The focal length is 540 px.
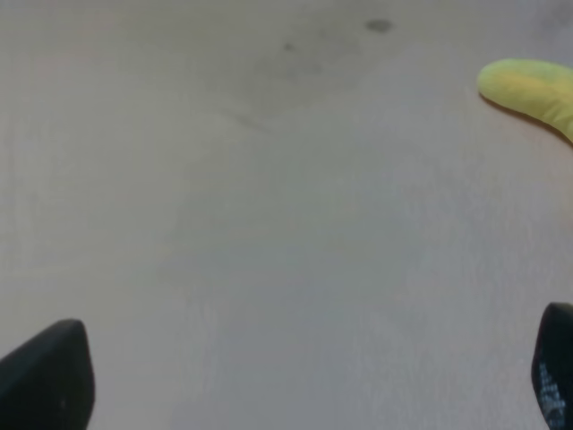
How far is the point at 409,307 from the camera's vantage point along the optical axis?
14.56 inches

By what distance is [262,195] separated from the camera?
419 millimetres

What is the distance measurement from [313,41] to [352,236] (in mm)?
219

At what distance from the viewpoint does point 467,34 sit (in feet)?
1.74

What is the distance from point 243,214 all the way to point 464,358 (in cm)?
18.2

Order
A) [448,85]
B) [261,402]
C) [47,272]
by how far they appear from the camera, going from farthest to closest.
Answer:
1. [448,85]
2. [47,272]
3. [261,402]

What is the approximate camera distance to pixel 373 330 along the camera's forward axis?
0.36 m

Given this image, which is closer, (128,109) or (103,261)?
(103,261)

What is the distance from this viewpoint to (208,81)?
48.8 cm

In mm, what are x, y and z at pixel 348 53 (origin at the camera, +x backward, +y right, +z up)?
(-513, 59, 149)

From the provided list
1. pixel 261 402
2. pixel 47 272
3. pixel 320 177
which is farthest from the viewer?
pixel 320 177

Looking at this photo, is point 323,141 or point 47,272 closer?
point 47,272

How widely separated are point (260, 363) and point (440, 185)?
199 millimetres

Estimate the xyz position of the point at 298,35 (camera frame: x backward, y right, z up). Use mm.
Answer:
(-527, 12, 170)

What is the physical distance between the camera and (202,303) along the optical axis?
36.8 cm

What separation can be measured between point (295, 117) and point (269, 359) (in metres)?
0.21

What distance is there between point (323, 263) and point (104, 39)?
1.005ft

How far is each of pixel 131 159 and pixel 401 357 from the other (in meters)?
0.25

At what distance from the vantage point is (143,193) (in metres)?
0.42

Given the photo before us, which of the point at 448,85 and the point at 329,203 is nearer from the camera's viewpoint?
the point at 329,203

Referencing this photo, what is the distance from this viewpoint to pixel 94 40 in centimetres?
51.3

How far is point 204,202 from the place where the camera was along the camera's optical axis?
1.361 ft

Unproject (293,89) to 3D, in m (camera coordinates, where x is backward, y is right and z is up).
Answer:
(-0.486, 0.007, 0.109)
